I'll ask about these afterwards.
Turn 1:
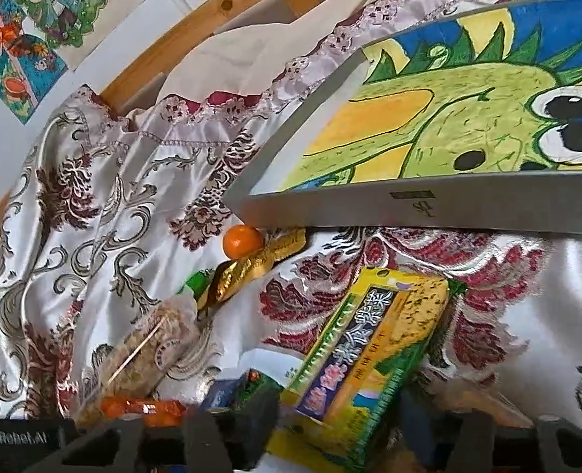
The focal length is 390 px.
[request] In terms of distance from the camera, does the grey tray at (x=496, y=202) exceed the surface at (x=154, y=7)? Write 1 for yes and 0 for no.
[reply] 0
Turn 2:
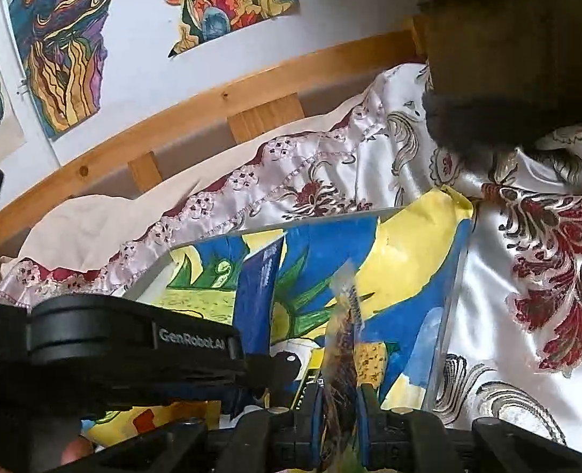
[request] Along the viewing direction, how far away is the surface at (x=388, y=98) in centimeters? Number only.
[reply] 45.2
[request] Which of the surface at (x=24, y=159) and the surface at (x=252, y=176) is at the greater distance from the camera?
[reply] surface at (x=24, y=159)
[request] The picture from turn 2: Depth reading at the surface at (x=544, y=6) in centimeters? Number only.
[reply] 20.3
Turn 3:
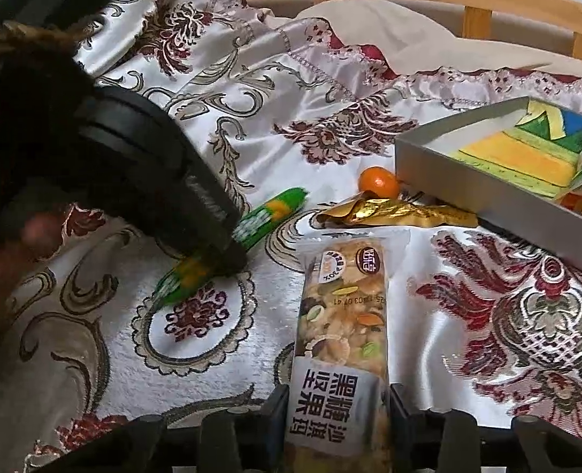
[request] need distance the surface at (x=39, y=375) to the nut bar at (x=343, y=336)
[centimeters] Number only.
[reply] 14.5
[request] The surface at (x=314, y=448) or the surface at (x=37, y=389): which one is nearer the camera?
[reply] surface at (x=314, y=448)
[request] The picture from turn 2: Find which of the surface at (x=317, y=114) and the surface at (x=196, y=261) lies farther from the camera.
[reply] surface at (x=317, y=114)
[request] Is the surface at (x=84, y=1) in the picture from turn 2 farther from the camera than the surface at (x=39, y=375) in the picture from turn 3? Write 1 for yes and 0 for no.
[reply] 1
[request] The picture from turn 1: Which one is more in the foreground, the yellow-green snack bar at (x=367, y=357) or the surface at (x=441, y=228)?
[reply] yellow-green snack bar at (x=367, y=357)
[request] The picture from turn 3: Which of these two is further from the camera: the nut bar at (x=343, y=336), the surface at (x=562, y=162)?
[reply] surface at (x=562, y=162)
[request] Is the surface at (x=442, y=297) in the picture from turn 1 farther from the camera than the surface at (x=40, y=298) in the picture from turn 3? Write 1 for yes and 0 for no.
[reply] 0
